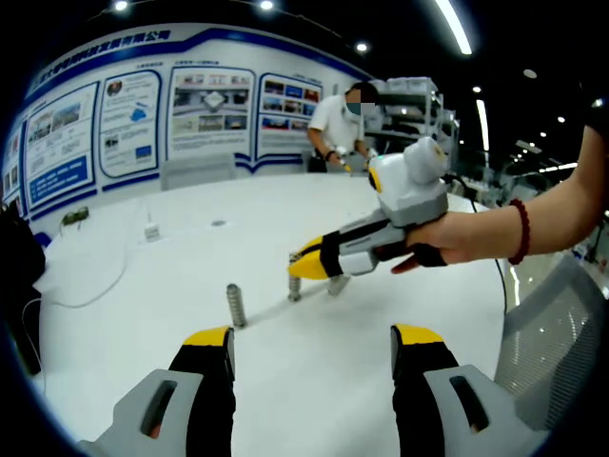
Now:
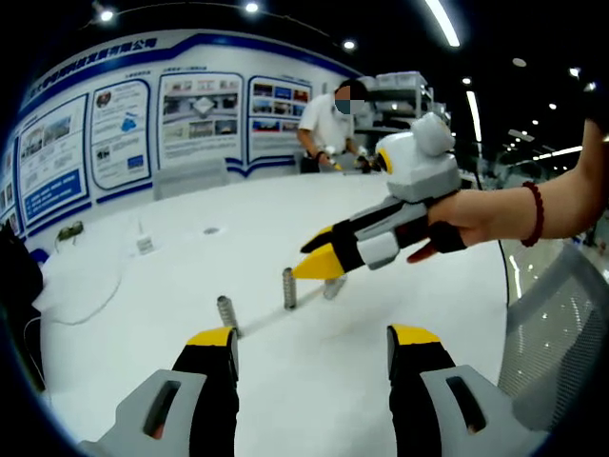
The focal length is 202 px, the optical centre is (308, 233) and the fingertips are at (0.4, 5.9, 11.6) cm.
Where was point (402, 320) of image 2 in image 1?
[403, 320]
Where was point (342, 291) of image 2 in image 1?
[345, 288]
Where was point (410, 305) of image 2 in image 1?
[409, 305]
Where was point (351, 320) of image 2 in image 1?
[353, 316]
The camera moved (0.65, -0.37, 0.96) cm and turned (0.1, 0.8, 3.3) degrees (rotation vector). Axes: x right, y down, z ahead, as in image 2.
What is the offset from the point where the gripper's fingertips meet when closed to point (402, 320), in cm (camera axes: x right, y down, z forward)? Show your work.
Same point in image 1: (403, 320)
Lens distortion: too large to triangulate
Depth ≈ 21.9 cm
Right of the camera ≈ 11.8 cm
Down from the camera ≈ 11.0 cm
Offset = (right, down, depth) − fingertips = (11.8, 11.0, 21.9) − (0.4, 5.9, 11.6) = (11.4, 5.1, 10.3) cm
Would the fingertips close on that exact spot? no
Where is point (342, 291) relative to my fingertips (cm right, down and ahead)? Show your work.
Same point in image 1: (345, 288)
Lens distortion: small
Without the rotation = (345, 288) rotated by (-0.1, -0.8, -3.3) degrees = (345, 286)
Parallax in y = 286 − 291 = -5 px, too small to triangulate
Depth ≈ 27.8 cm
Right of the camera ≈ 4.8 cm
Down from the camera ≈ 8.3 cm
Offset = (right, down, depth) − fingertips = (4.8, 8.3, 27.8) − (0.4, 5.9, 11.6) = (4.4, 2.4, 16.2) cm
Would the fingertips close on that exact spot? no
